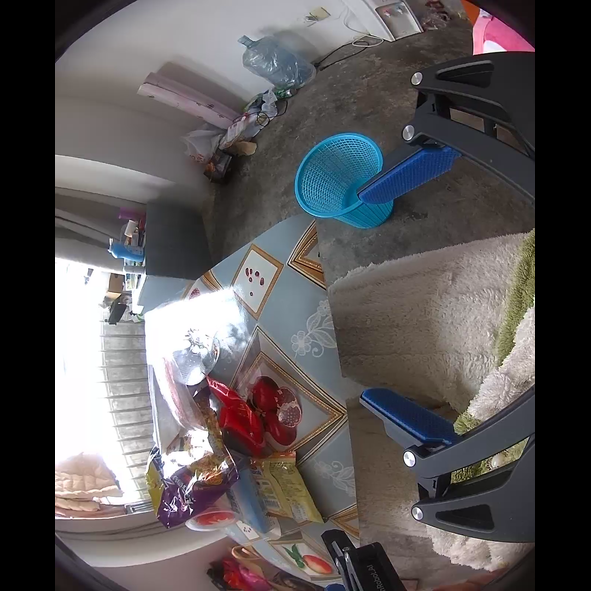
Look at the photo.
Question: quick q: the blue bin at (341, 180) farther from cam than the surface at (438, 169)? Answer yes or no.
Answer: yes

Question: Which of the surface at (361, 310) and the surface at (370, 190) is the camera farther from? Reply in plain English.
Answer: The surface at (361, 310) is the farther one.

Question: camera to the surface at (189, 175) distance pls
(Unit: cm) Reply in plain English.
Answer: I'd estimate 114.9 cm.

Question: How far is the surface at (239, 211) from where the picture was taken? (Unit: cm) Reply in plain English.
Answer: It's roughly 108.5 cm from the lens.

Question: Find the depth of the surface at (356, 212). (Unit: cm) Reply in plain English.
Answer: Approximately 50.3 cm.

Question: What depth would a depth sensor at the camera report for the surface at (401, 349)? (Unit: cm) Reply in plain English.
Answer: It's 20.7 cm away.

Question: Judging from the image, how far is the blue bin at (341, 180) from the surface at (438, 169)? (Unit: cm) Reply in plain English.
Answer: Somewhere around 67.6 cm.

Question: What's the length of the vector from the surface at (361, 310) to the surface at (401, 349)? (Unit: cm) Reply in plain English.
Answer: Close to 6.3 cm.

